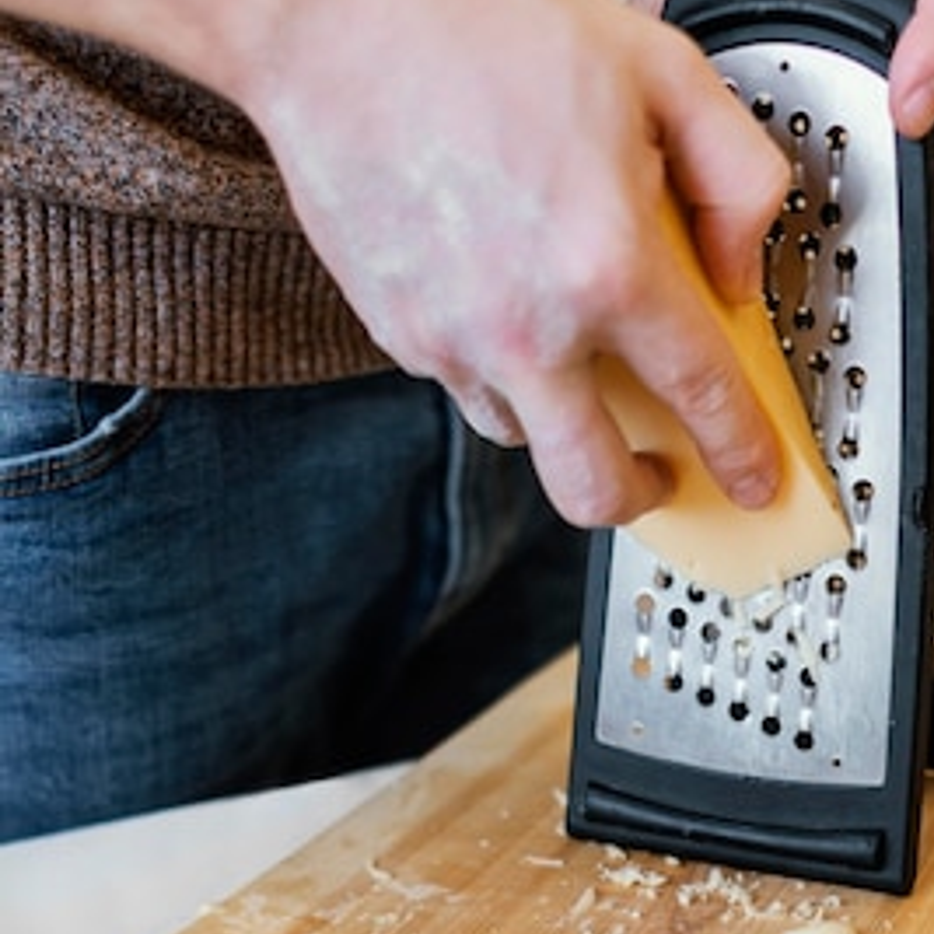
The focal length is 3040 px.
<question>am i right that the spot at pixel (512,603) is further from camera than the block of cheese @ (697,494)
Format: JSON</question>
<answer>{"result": true}</answer>
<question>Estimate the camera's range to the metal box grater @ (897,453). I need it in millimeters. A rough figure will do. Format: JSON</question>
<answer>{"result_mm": 683}</answer>
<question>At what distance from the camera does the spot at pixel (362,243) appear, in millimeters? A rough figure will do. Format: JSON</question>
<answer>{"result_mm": 571}</answer>
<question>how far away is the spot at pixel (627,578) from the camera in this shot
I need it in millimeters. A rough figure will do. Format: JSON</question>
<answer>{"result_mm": 723}</answer>
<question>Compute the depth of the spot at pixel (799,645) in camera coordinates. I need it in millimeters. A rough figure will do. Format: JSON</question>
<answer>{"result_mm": 707}</answer>
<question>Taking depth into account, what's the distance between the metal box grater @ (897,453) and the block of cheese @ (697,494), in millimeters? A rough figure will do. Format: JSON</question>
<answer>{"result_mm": 51}</answer>
